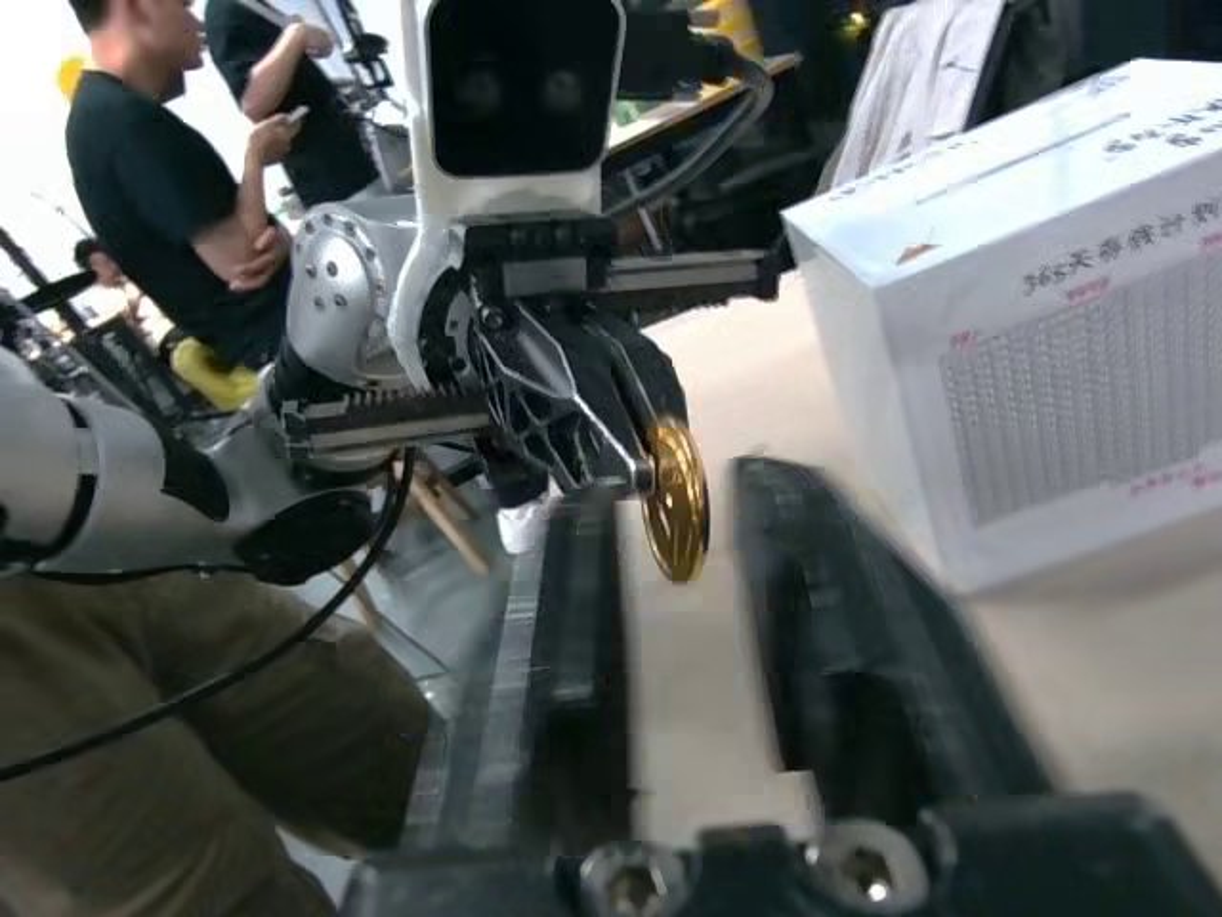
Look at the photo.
**what length is the shiny metal gold coin at (676, 507)**
2.5 centimetres.

**Farther one, the matt cardboard white box or the shiny metal gold coin at (676, 507)?**
The matt cardboard white box, I'd say.

